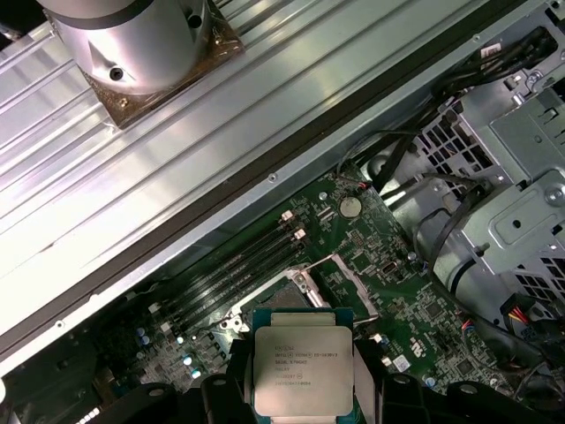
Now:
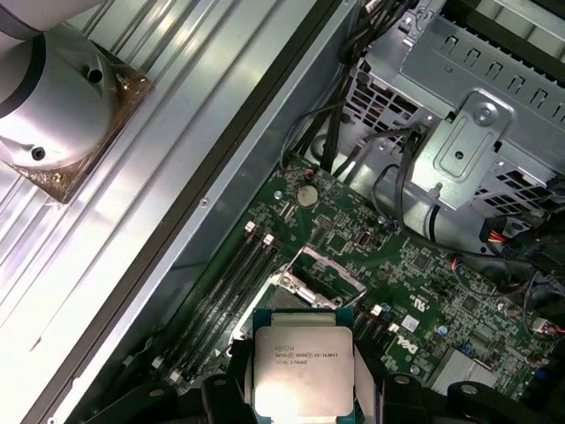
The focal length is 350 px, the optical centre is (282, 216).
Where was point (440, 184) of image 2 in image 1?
[487, 244]
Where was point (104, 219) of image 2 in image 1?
[151, 157]
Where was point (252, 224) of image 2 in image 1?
[289, 214]
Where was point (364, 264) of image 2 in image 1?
[379, 291]
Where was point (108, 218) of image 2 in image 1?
[155, 157]
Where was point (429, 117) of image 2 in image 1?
[500, 178]
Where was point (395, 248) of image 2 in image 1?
[414, 288]
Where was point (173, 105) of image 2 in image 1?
[254, 75]
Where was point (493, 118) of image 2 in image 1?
[562, 201]
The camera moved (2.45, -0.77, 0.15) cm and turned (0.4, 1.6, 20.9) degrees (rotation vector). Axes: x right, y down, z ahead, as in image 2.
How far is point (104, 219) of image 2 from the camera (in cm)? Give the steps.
Match in image 1: (151, 157)
Lens distortion: small
With the camera's turn undone = (151, 157) rotated by (-0.4, -1.6, -20.9) degrees = (128, 212)
Parallax in x = 128 - 104 = 24 px
Pixels from centre = 128 - 282 = -154 px
Depth = (focal length · move right - pixels from centre · move ahead) / parallax = (350 · 2.45 - (-154) · 0.15) / 24 = (857.5 - (-23.1)) / 24 = 880.6 / 24 = 36.7 cm
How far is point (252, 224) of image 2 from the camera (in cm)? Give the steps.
Match in image 1: (289, 214)
Lens distortion: small
With the camera's turn undone = (289, 214) rotated by (-0.4, -1.6, -20.9) degrees = (279, 216)
Parallax in x = 279 - 252 = 27 px
Pixels from centre = 279 - 282 = -3 px
Depth = (focal length · move right - pixels from centre · move ahead) / parallax = (350 · 2.45 - (-3) · 0.15) / 27 = (857.5 - (-0.45)) / 27 = 857.95 / 27 = 31.8 cm
